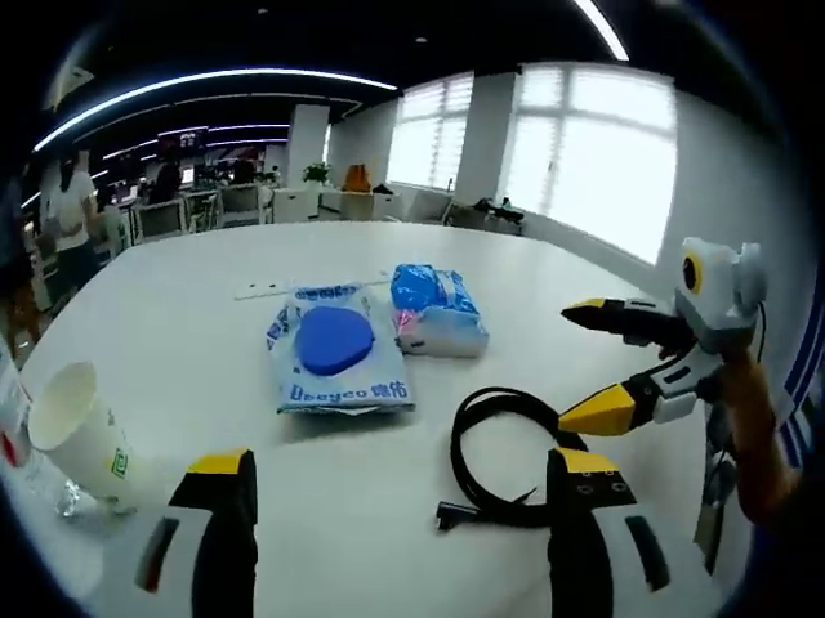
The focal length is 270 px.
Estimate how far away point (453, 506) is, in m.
0.141
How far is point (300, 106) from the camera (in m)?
3.573
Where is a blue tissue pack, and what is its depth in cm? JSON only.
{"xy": [436, 307], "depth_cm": 28.7}
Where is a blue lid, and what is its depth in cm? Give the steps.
Position in the image: (338, 348)
Edges: (295, 340), (374, 340)
Size in the image = 374 - 295 = 79 px
Actual size ≈ 8.0 cm
Distance = focal length · actual size / size in the image = 270 · 8.0 / 79 = 27.3 cm
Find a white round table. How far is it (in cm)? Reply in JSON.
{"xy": [181, 277], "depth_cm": 36.3}
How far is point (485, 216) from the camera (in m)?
2.149
